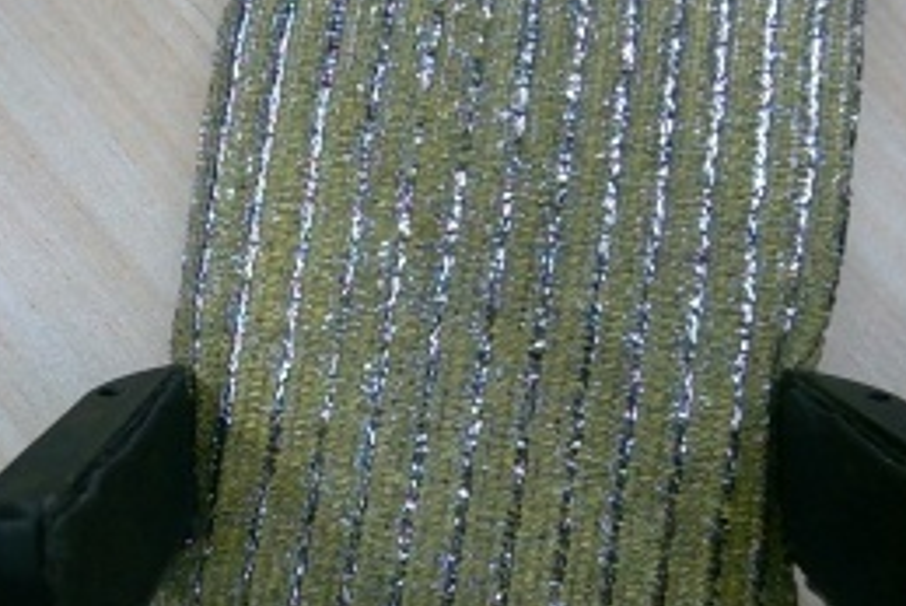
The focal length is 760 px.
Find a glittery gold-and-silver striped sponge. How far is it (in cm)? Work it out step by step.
Pixel: (519, 218)
Edge pixels: (181, 317), (813, 355)
Span in pixels = √((813 − 181)² + (355 − 317)²) = 633 px
Actual span ≈ 7.6 cm
Depth = focal length × actual span / span in pixels = 760 × 7.6 / 633 = 9.1 cm
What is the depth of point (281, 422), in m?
0.092
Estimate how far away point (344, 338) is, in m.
0.092
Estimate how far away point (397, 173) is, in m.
0.093
